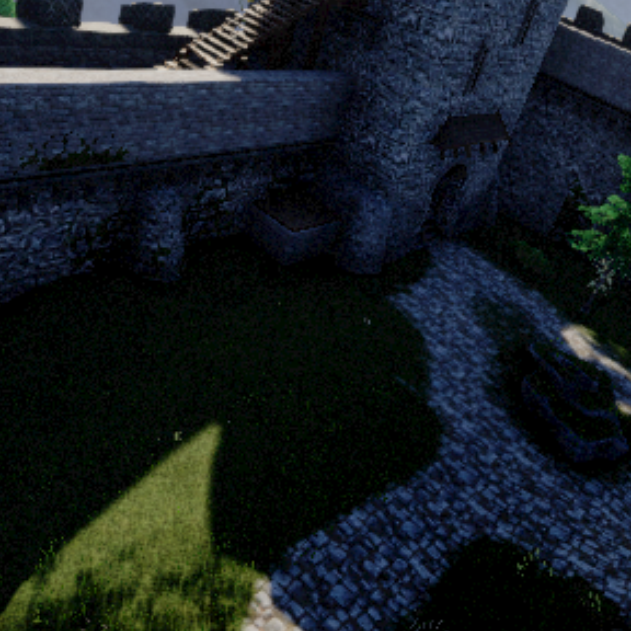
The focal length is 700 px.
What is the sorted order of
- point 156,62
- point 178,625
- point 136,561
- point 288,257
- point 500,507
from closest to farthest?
point 178,625
point 136,561
point 500,507
point 156,62
point 288,257

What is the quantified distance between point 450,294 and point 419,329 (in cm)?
365

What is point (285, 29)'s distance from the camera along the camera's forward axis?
23.9 metres

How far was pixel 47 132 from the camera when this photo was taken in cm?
1866

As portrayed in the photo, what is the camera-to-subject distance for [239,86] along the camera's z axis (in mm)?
22610

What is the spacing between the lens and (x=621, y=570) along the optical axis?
56.8 feet

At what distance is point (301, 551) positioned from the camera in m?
16.8

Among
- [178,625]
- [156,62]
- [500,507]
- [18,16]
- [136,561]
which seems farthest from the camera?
[156,62]

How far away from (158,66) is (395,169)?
9585 mm

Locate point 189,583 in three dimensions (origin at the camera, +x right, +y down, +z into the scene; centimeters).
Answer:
(-255, 552, 1576)

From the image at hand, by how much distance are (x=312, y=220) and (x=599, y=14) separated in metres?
22.3

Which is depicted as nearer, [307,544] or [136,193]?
[307,544]

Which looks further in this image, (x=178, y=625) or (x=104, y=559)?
(x=104, y=559)

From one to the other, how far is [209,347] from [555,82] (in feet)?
80.0

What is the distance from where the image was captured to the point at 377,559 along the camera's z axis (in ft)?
56.0

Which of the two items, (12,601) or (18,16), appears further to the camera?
(18,16)

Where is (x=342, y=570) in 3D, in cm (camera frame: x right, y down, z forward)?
(71, 565, 1659)

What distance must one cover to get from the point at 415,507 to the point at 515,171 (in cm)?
2522

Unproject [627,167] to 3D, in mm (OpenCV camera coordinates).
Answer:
(12719, -6070, 26950)

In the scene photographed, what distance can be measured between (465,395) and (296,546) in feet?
28.4

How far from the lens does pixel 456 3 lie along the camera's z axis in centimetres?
2340

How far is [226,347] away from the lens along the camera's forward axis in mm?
22011

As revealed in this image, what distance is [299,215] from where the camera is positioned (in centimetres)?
2769
